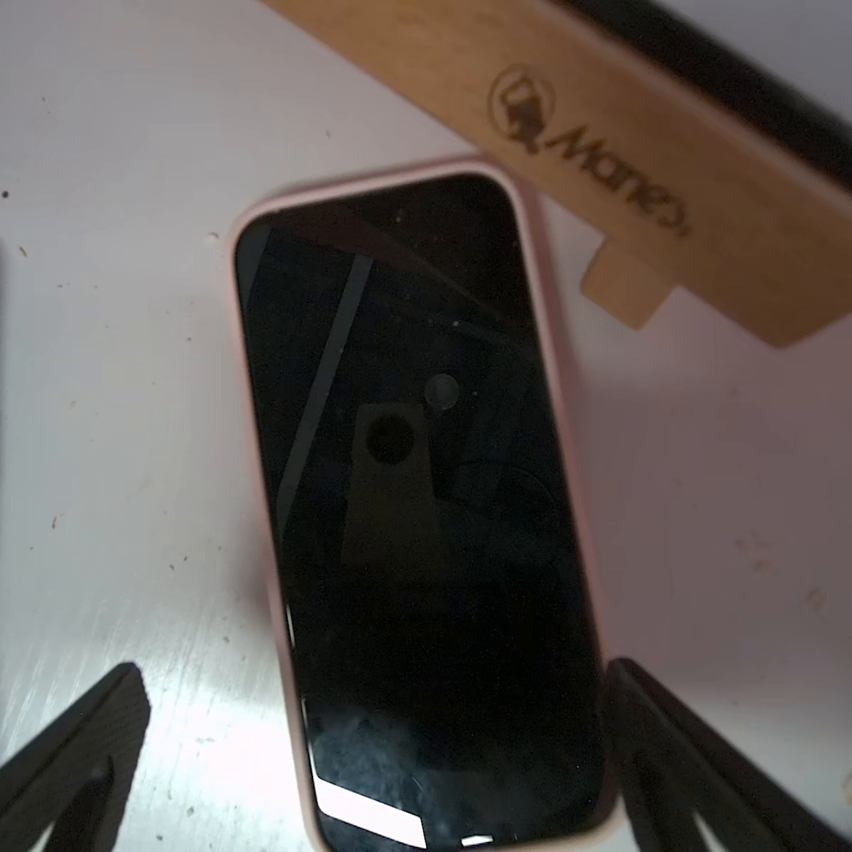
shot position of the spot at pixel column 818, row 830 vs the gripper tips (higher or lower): lower
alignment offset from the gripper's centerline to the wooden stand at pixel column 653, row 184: 41 mm right; 85 mm up
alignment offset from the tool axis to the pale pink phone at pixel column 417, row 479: 12 mm right; 23 mm up
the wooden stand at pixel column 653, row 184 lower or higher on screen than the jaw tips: higher
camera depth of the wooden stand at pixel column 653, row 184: 70 mm
